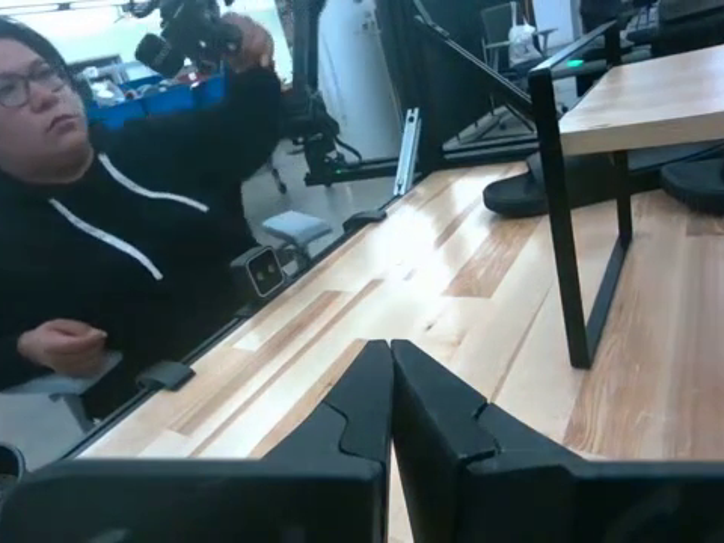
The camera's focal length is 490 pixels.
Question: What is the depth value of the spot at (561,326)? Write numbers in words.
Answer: Thirty-five centimetres.

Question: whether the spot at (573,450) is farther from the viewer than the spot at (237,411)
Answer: No.

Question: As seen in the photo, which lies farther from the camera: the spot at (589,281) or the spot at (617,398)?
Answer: The spot at (589,281).

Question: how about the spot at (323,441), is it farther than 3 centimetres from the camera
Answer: Yes.

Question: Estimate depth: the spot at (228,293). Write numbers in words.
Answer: Fifty-three centimetres.

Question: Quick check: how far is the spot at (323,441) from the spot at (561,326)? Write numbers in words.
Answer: Thirty-two centimetres.

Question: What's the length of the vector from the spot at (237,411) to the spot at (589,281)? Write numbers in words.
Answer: Twenty-nine centimetres.

